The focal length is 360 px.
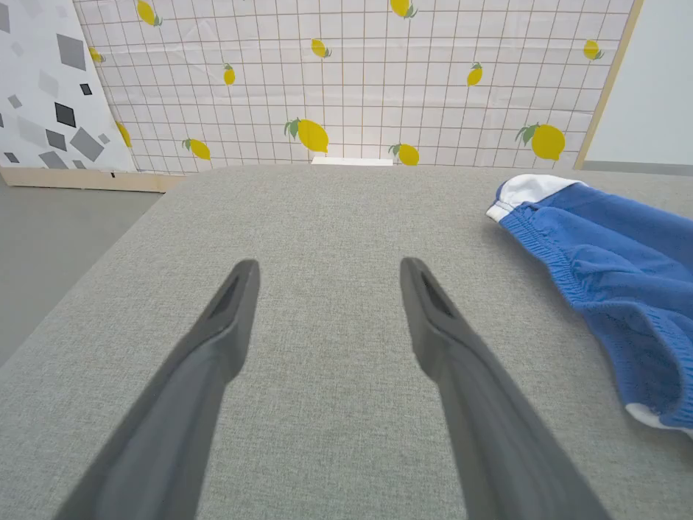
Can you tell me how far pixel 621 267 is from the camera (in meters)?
0.254

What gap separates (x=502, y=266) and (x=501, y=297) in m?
0.037

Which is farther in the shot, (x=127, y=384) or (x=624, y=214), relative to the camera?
(x=624, y=214)

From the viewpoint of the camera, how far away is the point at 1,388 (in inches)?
9.45

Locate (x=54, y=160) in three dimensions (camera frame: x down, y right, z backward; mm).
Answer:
(-327, -962, -1077)

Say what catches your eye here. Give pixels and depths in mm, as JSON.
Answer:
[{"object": "grey-patterned panel", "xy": [29, 82], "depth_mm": 906}, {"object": "lemon-patterned panel", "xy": [361, 65], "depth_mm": 839}, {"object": "garment", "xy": [669, 308], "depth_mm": 231}]

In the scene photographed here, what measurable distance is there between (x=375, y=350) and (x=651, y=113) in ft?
4.035

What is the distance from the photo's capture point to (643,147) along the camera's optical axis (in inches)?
42.94

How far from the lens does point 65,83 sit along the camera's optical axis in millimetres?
904

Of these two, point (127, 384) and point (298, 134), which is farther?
point (298, 134)

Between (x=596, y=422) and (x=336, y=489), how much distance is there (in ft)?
0.495

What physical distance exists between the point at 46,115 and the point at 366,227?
1185 millimetres

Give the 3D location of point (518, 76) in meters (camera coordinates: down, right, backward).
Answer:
(-0.419, 0.389, -0.830)

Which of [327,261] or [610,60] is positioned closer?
[327,261]

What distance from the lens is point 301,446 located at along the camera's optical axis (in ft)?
0.676

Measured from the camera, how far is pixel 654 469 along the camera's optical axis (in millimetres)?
198

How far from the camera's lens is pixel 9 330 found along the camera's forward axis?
28.91 inches

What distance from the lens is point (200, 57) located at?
84.3 cm
